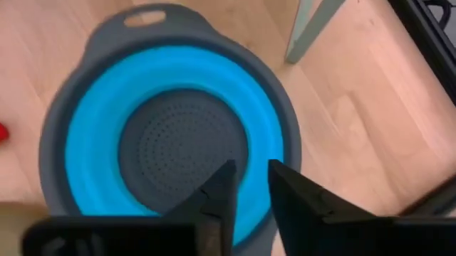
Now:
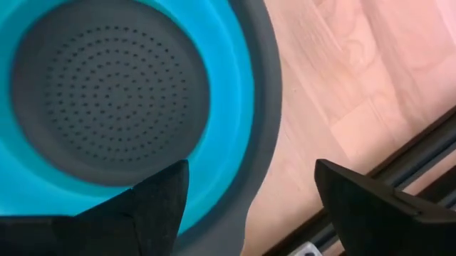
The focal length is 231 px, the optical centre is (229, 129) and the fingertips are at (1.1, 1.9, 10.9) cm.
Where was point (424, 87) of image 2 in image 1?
[407, 171]
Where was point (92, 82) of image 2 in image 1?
[167, 141]
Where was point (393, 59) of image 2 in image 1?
[381, 147]
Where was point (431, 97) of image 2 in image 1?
[414, 179]
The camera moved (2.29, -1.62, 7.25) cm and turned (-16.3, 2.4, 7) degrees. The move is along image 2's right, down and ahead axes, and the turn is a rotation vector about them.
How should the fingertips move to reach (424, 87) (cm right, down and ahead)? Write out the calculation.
Match in image 1: (407, 171)
Lens distortion: small
Without the rotation = (407, 171) rotated by (16.3, -2.4, -7) degrees = (392, 84)
Disparity in x = 392 − 424 = -32 px
Pixels from centre = 392 − 229 = 163 px
Depth = (focal length × move right − pixels from centre × move ahead) / disparity = (231 × 2.29 − 163 × 7.25) / (-32) = (528.99 − 1181.75) / (-32) = -652.76 / (-32) = 20.4 cm
Right of the camera ≈ 17.5 cm
Down from the camera ≈ -3.7 cm
From the fingertips = (right, down, depth) − fingertips = (17.5, -3.7, 20.4) − (1.1, 1.9, 10.9) = (16.4, -5.6, 9.5) cm
Between the fingers? no
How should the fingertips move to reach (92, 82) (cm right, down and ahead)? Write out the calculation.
Match in image 1: (167, 141)
Lens distortion: small
Without the rotation = (167, 141) rotated by (16.3, -2.4, -7) degrees = (153, 83)
Disparity in x = 153 − 92 = 61 px
Pixels from centre = 153 − 229 = -76 px
Depth = (focal length × move right − pixels from centre × move ahead) / disparity = (231 × 2.29 − (-76) × 7.25) / 61 = (528.99 − (-551)) / 61 = 1079.99 / 61 = 17.7 cm
Right of the camera = (x − centre x) × depth / focal length = (92 − 229) × 17.7 / 231 = -10.5 cm
Down from the camera = (y − centre y) × depth / focal length = (82 − 129) × 17.7 / 231 = -3.6 cm
From the fingertips = (right, down, depth) − fingertips = (-10.5, -3.6, 17.7) − (1.1, 1.9, 10.9) = (-11.6, -5.5, 6.8) cm
Between the fingers? no
